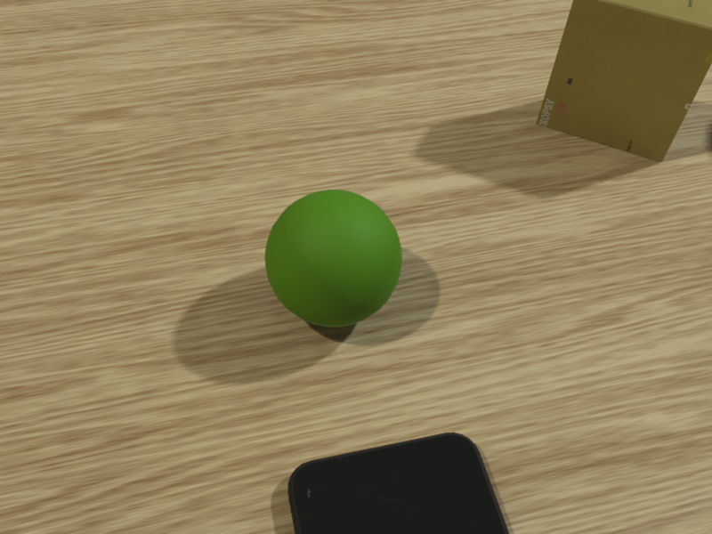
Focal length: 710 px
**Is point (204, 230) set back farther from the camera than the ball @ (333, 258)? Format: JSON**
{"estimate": true}

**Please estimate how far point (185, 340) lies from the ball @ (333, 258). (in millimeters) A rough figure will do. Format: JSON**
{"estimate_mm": 80}

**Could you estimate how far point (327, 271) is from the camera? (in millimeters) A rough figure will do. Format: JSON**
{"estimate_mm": 266}

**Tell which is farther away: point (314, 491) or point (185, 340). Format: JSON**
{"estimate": "point (185, 340)"}

